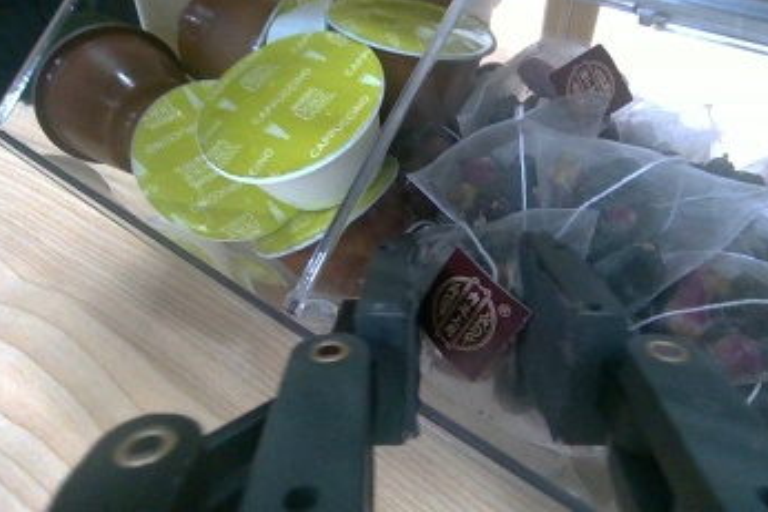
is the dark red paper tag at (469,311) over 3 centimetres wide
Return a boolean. false
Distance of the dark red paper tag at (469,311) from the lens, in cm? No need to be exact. around 9 centimetres
